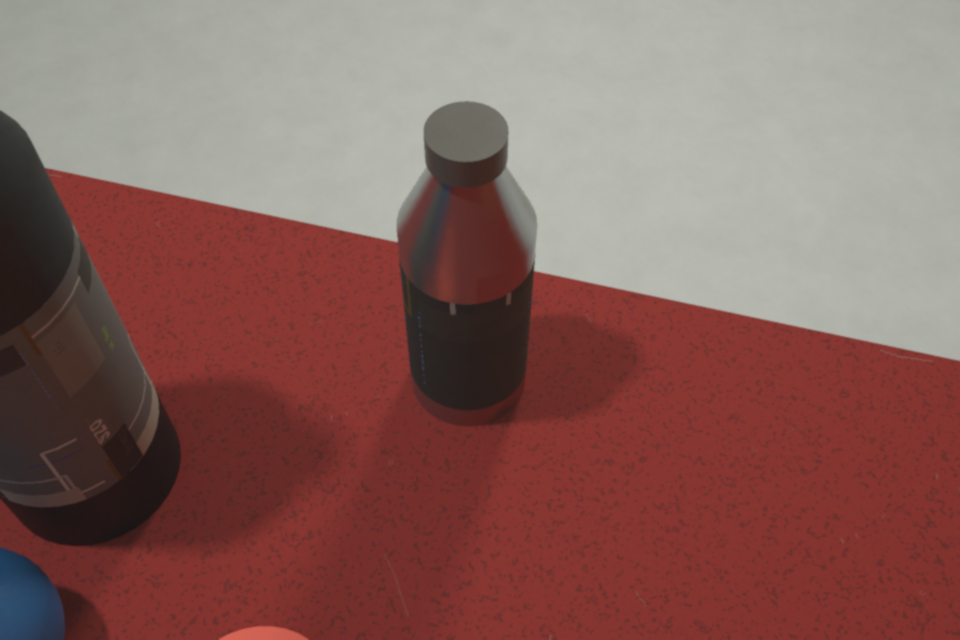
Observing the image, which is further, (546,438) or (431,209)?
(546,438)

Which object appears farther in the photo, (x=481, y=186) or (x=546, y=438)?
(x=546, y=438)

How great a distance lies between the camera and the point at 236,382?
48.2 centimetres

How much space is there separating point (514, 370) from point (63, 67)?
1444mm

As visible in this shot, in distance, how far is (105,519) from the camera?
0.421 m

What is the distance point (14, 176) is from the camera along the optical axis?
0.298 meters

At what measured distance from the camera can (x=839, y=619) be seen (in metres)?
0.417

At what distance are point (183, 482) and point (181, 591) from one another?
0.051 m

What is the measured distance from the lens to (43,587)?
1.242ft

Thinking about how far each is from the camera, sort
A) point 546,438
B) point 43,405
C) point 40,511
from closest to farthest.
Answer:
point 43,405 → point 40,511 → point 546,438

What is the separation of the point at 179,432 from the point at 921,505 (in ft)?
1.107

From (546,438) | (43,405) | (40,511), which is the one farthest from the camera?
(546,438)

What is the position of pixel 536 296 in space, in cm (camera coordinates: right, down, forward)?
(2.9, -1.2, 51.3)

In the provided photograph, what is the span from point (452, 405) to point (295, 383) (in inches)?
3.20

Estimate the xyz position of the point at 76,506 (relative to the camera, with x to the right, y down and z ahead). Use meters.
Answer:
(-0.163, 0.075, 0.405)

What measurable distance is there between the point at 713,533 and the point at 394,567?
0.457ft

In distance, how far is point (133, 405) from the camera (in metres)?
0.396

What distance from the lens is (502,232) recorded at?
37.2 cm

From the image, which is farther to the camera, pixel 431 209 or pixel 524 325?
pixel 524 325

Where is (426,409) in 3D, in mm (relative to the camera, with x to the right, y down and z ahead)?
(-25, 42, 472)

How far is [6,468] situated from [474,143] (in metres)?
0.211

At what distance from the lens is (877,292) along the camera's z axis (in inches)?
54.30

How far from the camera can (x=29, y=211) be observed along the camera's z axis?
30.4 cm
